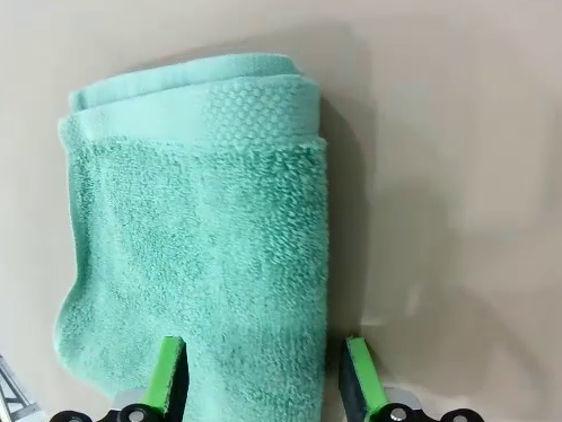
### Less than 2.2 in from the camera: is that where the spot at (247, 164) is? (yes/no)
no

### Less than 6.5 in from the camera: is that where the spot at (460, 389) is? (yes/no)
yes

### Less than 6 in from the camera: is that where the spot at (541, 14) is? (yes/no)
yes

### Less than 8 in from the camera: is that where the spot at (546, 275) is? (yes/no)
yes

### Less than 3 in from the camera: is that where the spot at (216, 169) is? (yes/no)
no

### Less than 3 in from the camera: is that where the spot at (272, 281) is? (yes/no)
no

